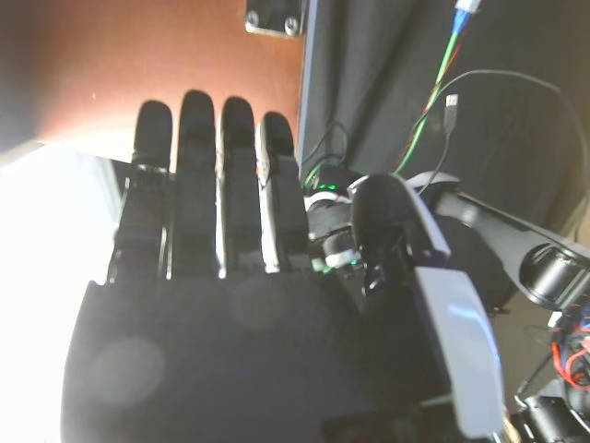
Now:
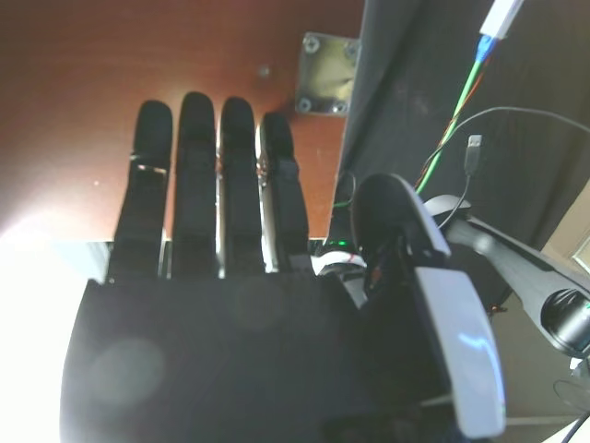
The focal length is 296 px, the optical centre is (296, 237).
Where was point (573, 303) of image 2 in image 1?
[548, 257]
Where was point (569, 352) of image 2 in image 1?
[545, 304]
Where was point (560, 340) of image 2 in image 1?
[536, 293]
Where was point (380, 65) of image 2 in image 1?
[379, 58]
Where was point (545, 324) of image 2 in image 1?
[523, 280]
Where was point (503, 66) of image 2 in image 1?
[496, 64]
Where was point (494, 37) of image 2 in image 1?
[467, 11]
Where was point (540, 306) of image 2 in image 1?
[518, 265]
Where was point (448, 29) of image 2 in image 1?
[442, 25]
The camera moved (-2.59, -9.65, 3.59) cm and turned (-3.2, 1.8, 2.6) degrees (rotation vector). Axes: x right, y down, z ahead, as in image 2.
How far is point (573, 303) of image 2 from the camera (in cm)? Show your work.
Match in image 1: (548, 257)
Lens distortion: too large to triangulate
Depth ≈ 36.2 cm
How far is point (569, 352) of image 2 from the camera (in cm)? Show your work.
Match in image 1: (545, 304)
Lens distortion: too large to triangulate
Depth ≈ 36.6 cm
